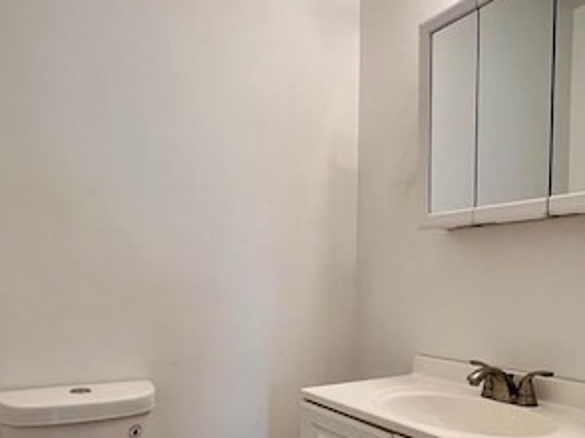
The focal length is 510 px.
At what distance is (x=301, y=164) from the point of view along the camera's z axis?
1.88 metres

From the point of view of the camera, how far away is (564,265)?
133cm

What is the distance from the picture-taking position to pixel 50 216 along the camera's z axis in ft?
4.65

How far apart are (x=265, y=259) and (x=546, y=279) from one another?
83 cm

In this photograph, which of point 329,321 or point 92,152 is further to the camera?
point 329,321

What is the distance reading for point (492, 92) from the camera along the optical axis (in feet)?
5.12

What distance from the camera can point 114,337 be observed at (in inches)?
57.7

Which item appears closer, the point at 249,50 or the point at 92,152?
the point at 92,152

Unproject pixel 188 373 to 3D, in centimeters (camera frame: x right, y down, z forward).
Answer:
(-34, 50, 157)

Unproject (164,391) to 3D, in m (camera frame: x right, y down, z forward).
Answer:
(-0.41, 0.55, 1.52)

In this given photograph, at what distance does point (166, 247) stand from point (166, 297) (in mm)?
156

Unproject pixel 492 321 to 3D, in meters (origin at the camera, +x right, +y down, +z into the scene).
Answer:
(0.55, 0.30, 1.48)

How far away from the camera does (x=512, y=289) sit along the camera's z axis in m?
1.44

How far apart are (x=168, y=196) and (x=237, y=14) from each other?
2.11ft

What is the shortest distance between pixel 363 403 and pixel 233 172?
33.5 inches

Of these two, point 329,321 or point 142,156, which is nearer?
point 142,156

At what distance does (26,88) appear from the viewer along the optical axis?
4.68 ft

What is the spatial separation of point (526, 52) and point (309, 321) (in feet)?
3.32

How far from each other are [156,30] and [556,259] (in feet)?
4.24

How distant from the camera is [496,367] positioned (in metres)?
1.41

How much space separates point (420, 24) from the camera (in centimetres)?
175
